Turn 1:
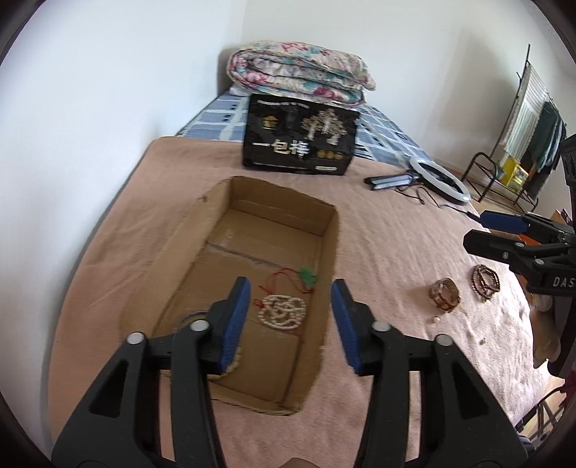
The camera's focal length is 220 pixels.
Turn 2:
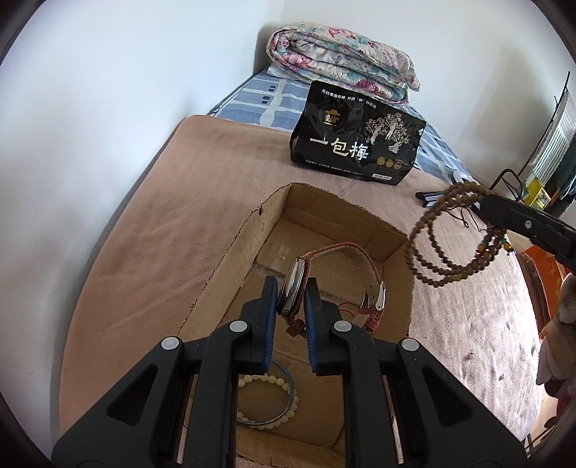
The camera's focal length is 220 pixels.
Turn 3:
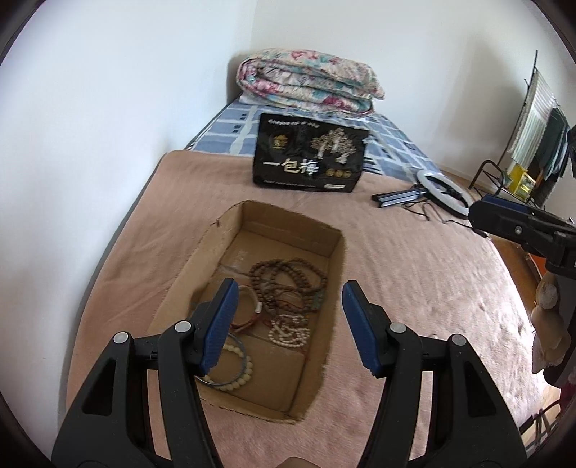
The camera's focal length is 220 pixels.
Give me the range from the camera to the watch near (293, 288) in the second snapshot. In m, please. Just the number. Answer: 0.101
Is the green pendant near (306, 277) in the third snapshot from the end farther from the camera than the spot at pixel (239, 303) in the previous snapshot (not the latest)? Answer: Yes.
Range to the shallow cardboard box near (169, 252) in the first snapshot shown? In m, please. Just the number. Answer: 0.212
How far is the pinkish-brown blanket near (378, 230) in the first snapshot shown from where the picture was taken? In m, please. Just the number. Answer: 0.373
